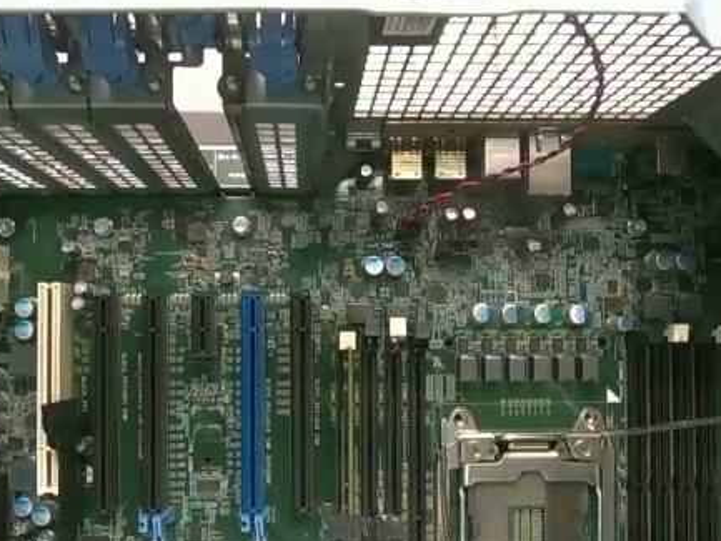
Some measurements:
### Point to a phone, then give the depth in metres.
phone not visible

